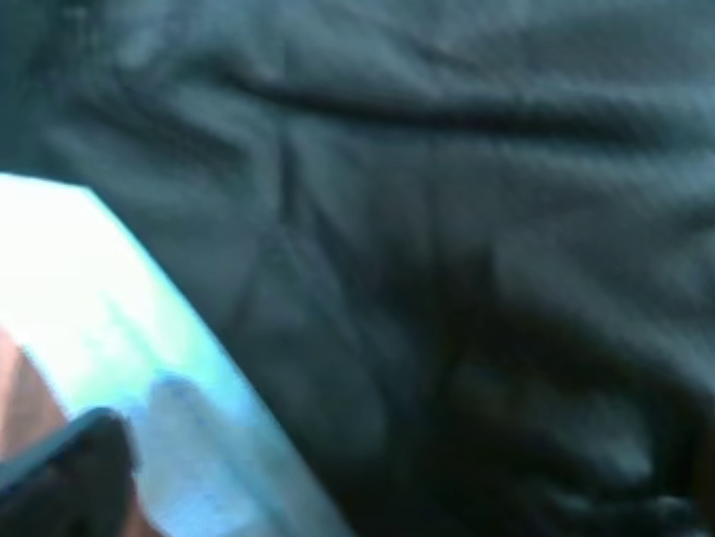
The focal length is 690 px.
Input: in my own camera frame should I move up or down so I'm pointing straight at the cloth at (578, 136)
Output: Up
Input: Left of the end effector or right of it, where's the cloth at (578, 136)?
Output: Right
Input: Depth reading at the cloth at (578, 136)? In cm, please. Roughly is fine.
Output: Approximately 10 centimetres
